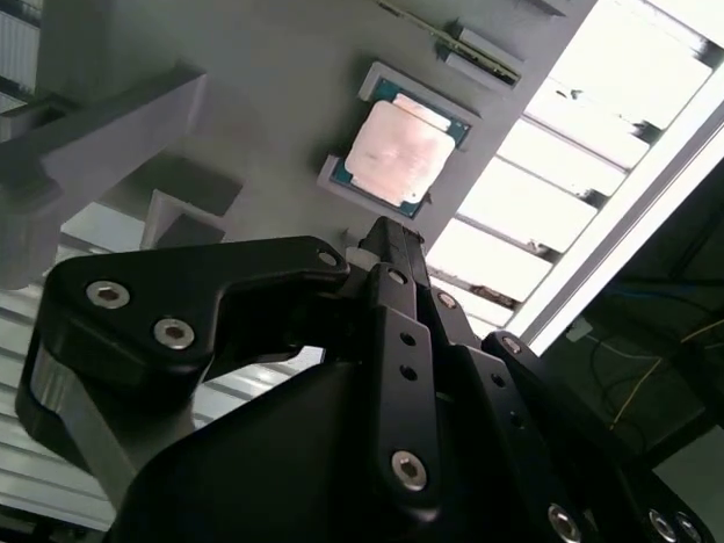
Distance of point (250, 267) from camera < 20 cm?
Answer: Yes
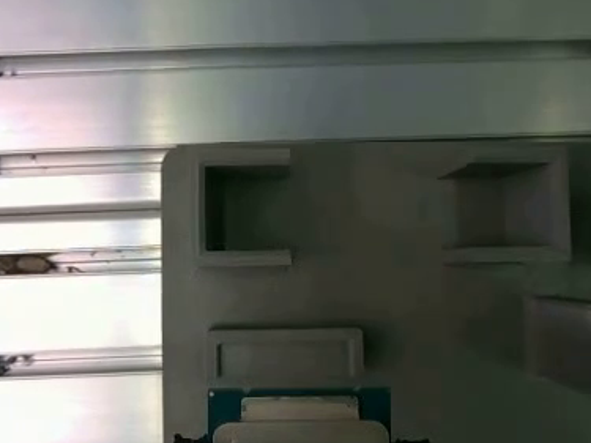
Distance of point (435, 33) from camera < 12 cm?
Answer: No
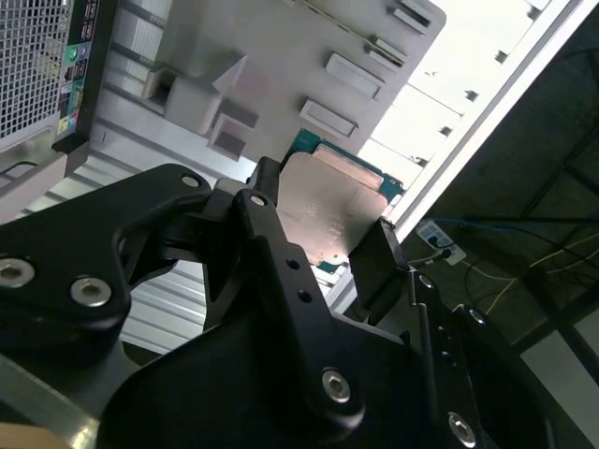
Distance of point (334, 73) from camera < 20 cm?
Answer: No
